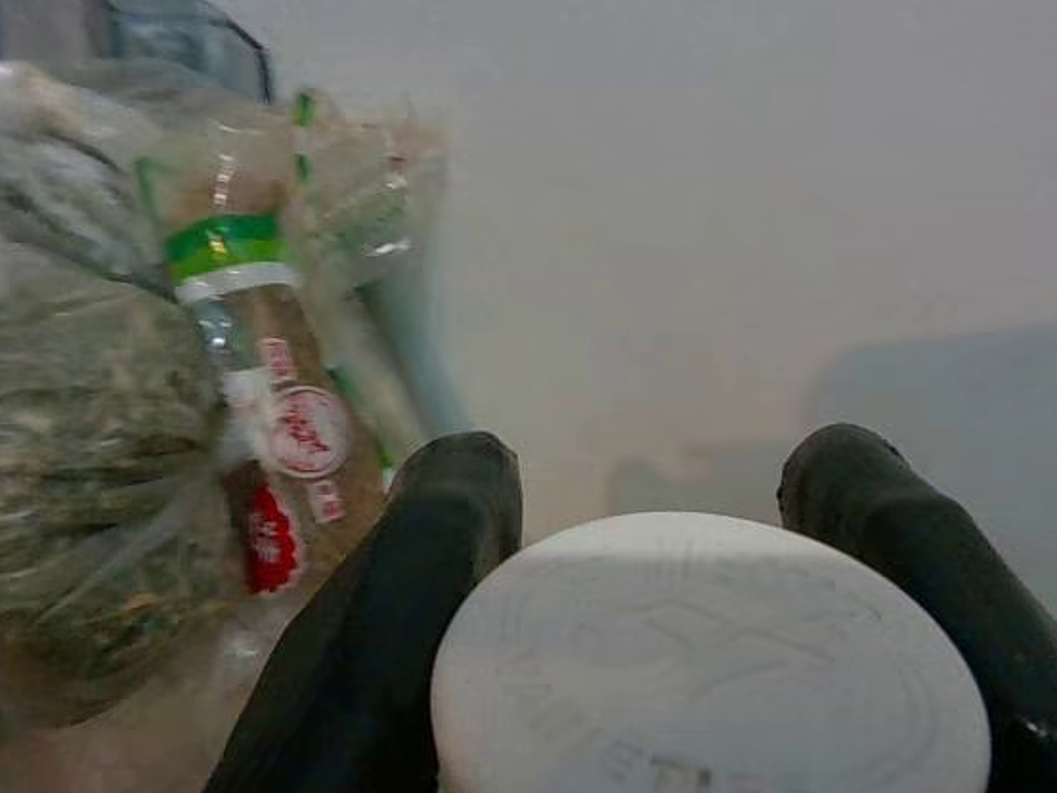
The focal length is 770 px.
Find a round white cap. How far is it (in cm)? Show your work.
Position in the image: (681, 696)
Edges: (434, 698), (979, 698)
Apparent size = 979 − 434 = 545 px
Actual size ≈ 4.1 cm
Depth = focal length × actual size / apparent size = 770 × 4.1 / 545 = 5.8 cm
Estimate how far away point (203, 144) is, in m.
0.165
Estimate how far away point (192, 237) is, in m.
0.161
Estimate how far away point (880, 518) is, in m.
0.074
